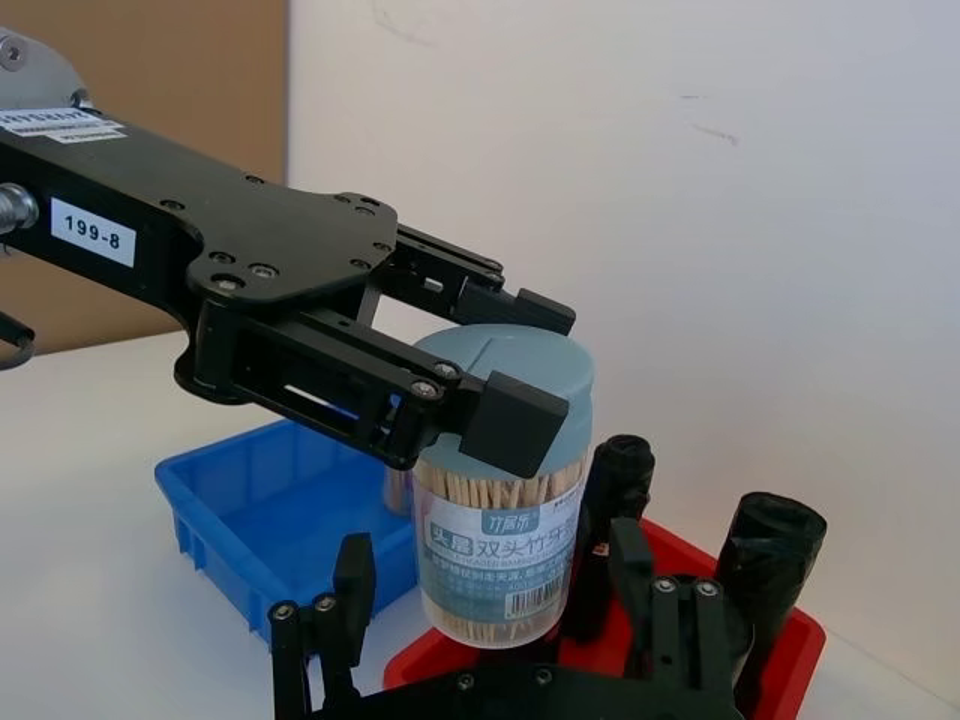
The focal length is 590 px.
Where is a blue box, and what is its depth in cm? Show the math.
Pixel: (267, 498)
Opposite edges: (193, 561), (381, 498)
Size in the image = sqrt((381 - 193)**2 + (561 - 498)**2) = 198 px
Physical size ~ 16.4 cm
Depth = focal length * physical size / size in the image = 590 * 16.4 / 198 = 48.9 cm
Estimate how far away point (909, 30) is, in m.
0.36
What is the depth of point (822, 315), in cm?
42.6
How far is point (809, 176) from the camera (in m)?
0.41
